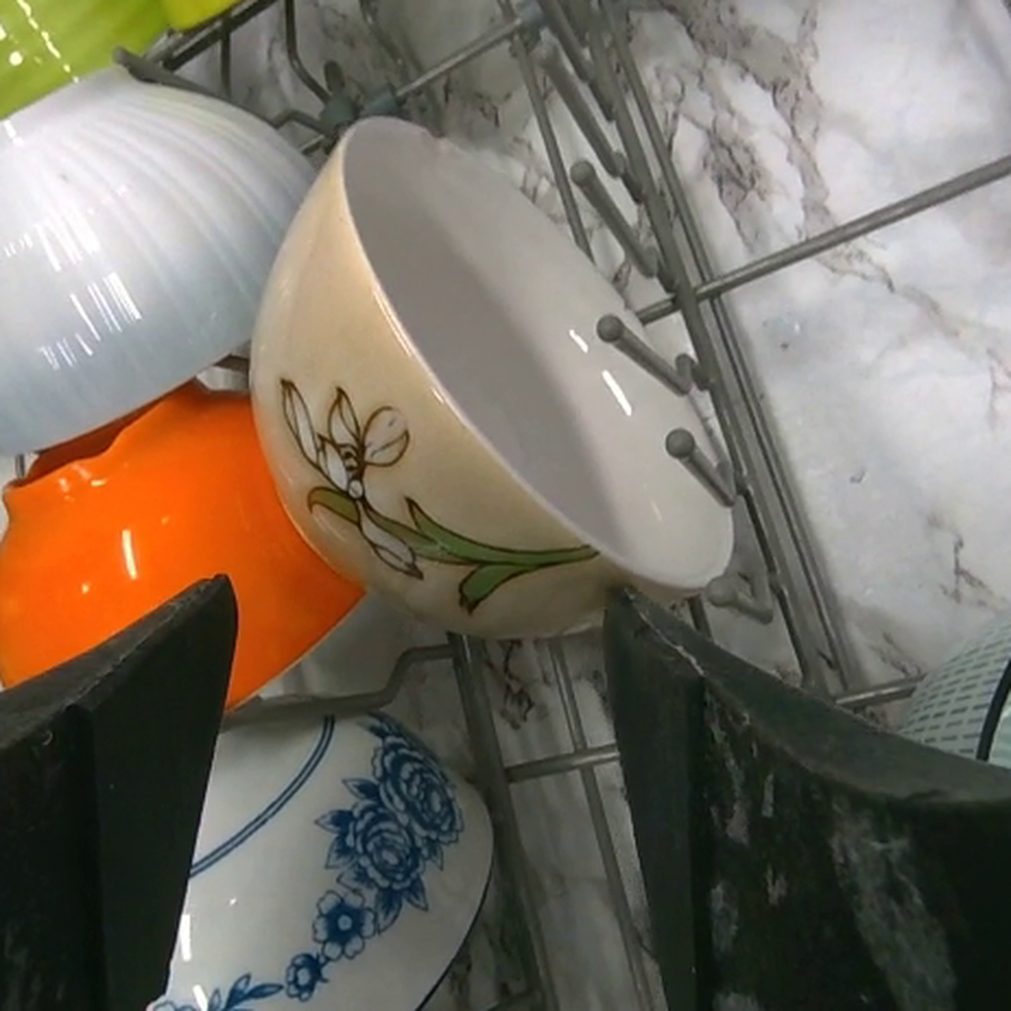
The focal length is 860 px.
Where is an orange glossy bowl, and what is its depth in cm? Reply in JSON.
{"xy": [158, 503], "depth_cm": 18.6}
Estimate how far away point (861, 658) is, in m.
0.229
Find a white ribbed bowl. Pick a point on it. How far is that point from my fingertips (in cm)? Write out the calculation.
Where the fingertips would meet: at (414, 606), depth ~ 14.9 cm
White ribbed bowl: at (108, 230), depth ~ 19.0 cm
Forward = object depth - fingertip depth = 19.0 - 14.9 = 4.1 cm
Right of the fingertips ~ -7.0 cm
Down from the fingertips ~ -7.8 cm
Total distance = sqrt(forward**2 + right**2 + down**2) = sqrt(4.1**2 + (-7.0)**2 + (-7.8)**2) = 11.3 cm
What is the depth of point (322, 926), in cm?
16.0
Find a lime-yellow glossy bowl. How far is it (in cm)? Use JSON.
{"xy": [1, 33], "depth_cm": 26.9}
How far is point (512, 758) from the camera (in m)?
0.267
